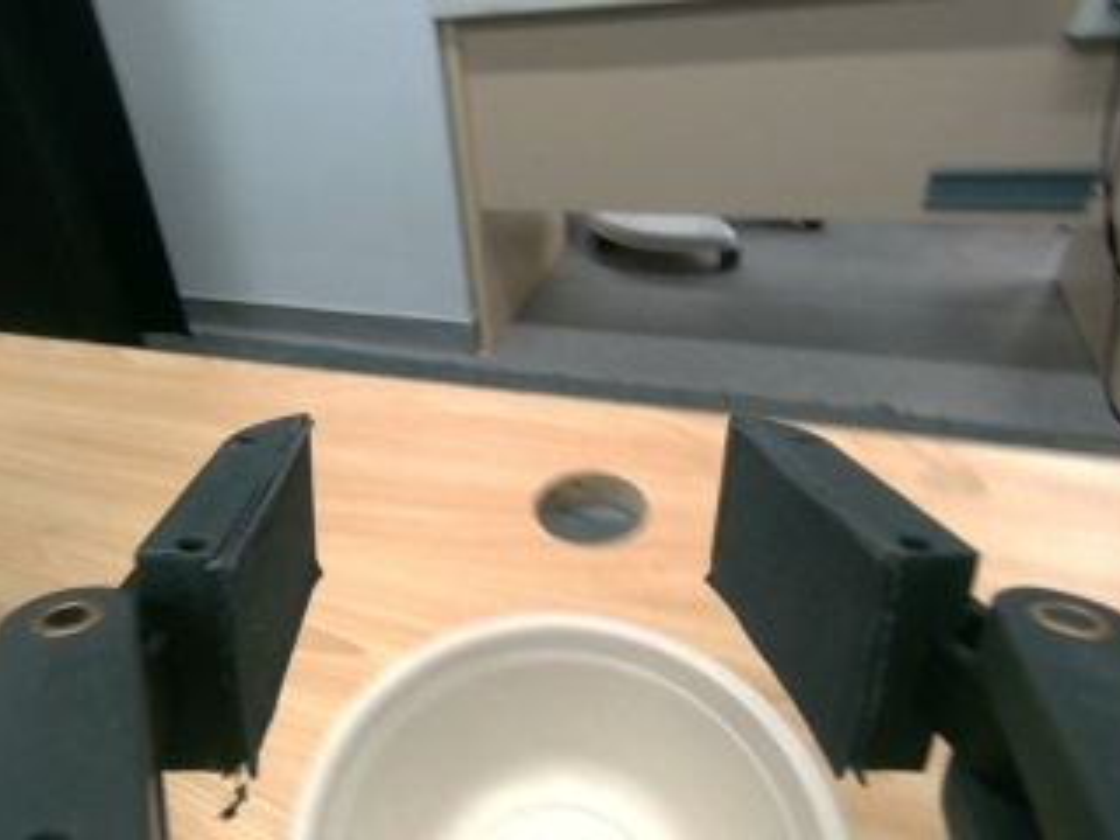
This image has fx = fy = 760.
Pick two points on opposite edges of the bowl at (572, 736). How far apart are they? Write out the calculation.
Real span ≈ 12.0 cm
Edge pixels: (334, 726), (789, 726)
Span in the image = 789 - 334 = 455 px
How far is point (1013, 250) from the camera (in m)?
1.758
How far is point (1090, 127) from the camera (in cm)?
105.4
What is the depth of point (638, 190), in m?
1.367
